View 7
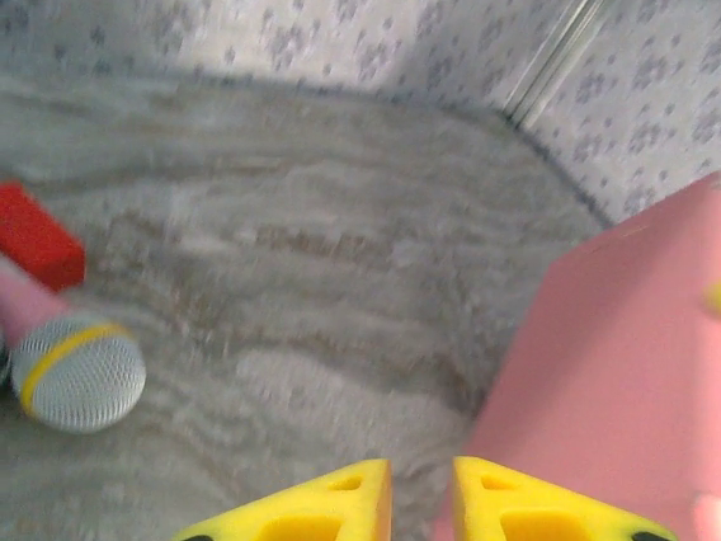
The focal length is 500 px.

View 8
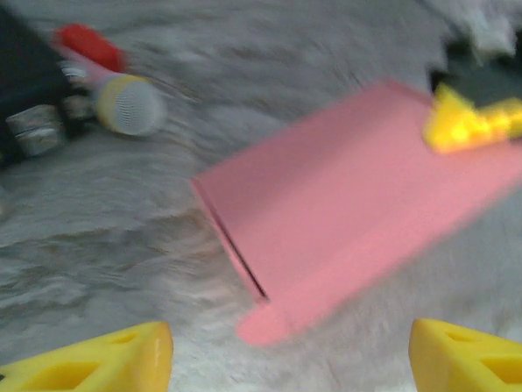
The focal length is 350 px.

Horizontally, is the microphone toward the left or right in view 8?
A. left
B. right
A
